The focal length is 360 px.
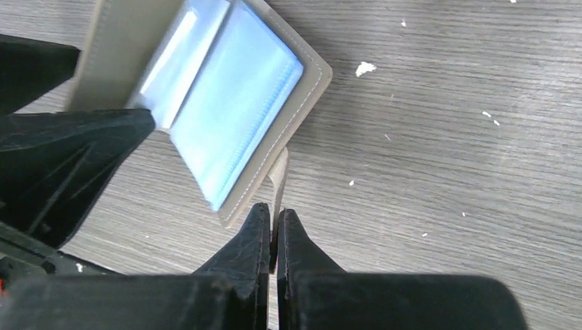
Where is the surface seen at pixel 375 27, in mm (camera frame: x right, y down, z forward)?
(41, -67, 179)

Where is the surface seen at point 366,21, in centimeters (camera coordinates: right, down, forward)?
(3.7, -7.1, 17.9)

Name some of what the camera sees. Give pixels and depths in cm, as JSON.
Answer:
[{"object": "card holder", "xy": [239, 109], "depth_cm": 18.0}]

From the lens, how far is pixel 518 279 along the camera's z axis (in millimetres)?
190

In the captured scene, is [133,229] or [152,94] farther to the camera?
[133,229]

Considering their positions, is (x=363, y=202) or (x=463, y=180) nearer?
(x=463, y=180)

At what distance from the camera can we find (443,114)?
0.180 m

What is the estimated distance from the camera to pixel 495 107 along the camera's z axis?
171 millimetres

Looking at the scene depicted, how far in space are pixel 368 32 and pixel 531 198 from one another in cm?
11.5

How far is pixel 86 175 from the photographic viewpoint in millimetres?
165

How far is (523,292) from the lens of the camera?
19.2cm

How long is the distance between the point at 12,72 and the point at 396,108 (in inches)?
7.77

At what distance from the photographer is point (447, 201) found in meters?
0.191

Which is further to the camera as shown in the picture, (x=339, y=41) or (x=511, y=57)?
(x=339, y=41)

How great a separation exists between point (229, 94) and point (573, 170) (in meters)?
0.167

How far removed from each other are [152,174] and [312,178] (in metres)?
0.121

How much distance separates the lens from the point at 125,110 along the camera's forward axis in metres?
0.170

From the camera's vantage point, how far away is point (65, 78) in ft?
0.669
